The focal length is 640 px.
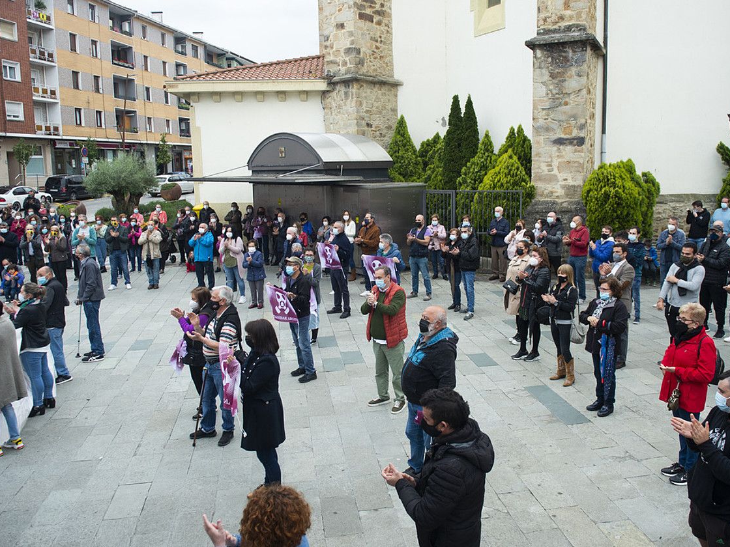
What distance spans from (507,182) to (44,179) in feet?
134

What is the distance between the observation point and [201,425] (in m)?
7.28

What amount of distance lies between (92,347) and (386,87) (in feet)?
46.8

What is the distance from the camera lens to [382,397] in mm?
7915

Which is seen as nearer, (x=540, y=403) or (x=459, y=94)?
(x=540, y=403)

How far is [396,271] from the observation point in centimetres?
1234

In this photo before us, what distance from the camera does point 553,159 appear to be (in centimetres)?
1537

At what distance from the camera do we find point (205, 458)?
22.0 feet

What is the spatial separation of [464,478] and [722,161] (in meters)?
14.9

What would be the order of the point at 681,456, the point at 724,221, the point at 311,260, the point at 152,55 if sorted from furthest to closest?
the point at 152,55 > the point at 724,221 > the point at 311,260 > the point at 681,456

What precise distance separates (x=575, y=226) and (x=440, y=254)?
153 inches

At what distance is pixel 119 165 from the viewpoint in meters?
30.5

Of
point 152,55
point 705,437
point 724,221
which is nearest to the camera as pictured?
point 705,437

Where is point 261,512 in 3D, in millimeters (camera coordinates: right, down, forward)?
(-469, 1082, 2910)

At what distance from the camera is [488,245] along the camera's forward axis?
16.7 meters

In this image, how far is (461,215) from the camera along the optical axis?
16.7 m

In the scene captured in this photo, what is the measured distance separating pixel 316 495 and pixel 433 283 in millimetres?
10286

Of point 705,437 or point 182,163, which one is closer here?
point 705,437

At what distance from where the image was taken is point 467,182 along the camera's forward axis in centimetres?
1828

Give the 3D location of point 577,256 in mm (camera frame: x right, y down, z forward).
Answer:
(4219, -330, 12615)

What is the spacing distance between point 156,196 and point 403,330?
35.3m

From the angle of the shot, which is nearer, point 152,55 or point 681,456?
point 681,456

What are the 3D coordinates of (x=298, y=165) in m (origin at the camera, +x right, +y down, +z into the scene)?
(-1.83, -3.00, 17.88)
